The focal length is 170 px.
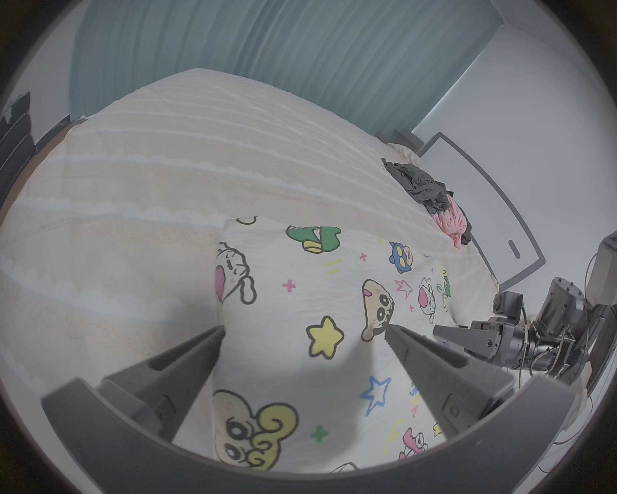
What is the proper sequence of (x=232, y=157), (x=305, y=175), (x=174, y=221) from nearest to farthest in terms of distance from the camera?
(x=174, y=221) < (x=232, y=157) < (x=305, y=175)

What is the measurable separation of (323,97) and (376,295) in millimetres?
1575

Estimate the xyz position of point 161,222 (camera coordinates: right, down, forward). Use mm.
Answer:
(-117, -20, 106)

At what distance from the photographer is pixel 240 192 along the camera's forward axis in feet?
0.533

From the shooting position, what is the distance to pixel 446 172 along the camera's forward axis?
117.8cm

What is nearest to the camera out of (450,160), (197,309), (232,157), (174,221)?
(197,309)

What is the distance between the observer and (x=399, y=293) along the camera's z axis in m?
0.134

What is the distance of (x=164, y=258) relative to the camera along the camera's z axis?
9.5cm

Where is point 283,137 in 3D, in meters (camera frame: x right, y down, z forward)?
(-0.046, -0.214, 0.290)

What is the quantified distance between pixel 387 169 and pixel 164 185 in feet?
2.184

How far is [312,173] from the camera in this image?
0.254 m

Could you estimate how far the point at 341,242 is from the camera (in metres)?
0.133

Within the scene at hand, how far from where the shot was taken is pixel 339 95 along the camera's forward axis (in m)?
1.074

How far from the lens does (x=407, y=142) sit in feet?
4.769

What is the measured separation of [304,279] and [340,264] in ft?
0.110

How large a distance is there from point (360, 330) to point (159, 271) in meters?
0.137

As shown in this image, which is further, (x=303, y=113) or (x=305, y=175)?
(x=303, y=113)

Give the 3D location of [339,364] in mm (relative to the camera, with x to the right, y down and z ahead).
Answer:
(17, 62, 75)

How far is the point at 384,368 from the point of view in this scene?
8.6cm

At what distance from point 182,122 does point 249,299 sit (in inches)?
11.79

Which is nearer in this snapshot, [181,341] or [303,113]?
[181,341]

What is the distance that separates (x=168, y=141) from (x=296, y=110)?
1.652ft

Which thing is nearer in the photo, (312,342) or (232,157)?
(312,342)
